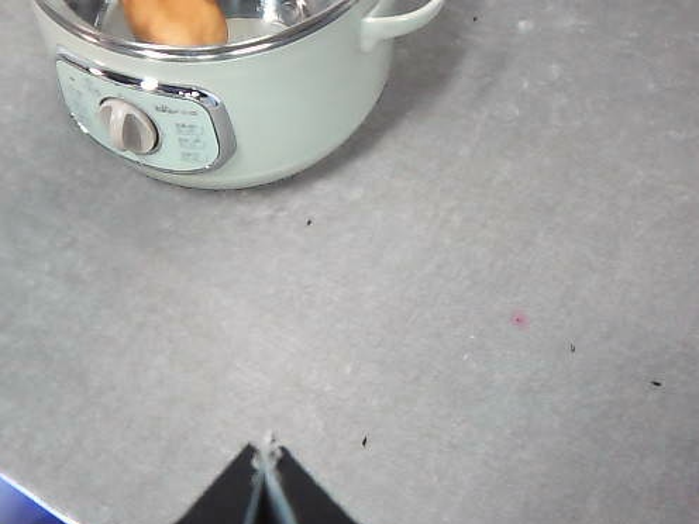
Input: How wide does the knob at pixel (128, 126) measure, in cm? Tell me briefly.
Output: Close to 2.7 cm.
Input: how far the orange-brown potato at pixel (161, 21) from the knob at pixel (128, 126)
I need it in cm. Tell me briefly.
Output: Around 7.7 cm, point to point.
